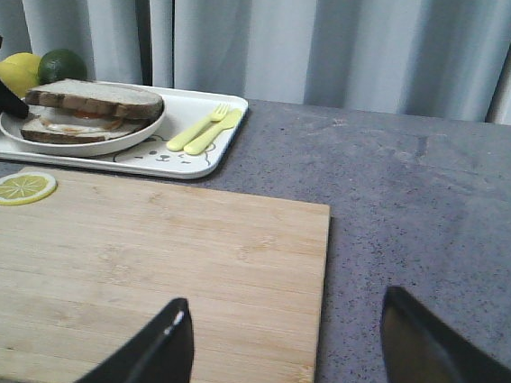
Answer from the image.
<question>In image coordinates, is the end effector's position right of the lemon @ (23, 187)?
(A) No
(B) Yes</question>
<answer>B</answer>
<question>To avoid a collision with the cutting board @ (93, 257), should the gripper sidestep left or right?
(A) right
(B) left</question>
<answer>A</answer>
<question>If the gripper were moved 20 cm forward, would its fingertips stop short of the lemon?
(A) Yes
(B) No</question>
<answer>A</answer>
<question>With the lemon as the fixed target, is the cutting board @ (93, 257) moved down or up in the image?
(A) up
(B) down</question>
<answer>A</answer>
